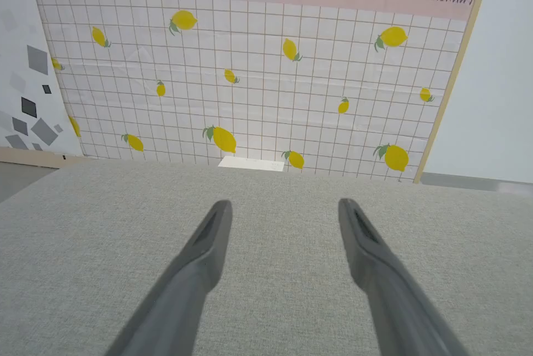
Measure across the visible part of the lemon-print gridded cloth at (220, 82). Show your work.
True size: about 114.3 cm
Edges: (56, 70), (441, 100)
Size in the image = sqrt((441 - 56)^2 + (100 - 70)^2) = 386 px
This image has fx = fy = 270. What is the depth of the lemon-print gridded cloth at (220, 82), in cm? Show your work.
Depth = focal length * true size / size in the image = 270 * 114.3 / 386 = 80.0 cm
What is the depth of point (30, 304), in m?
0.21
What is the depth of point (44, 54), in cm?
79.7
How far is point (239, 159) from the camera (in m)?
0.90
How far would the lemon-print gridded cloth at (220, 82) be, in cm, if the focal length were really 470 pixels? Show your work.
Depth = focal length * true size / size in the image = 470 * 114.3 / 386 = 139.2 cm
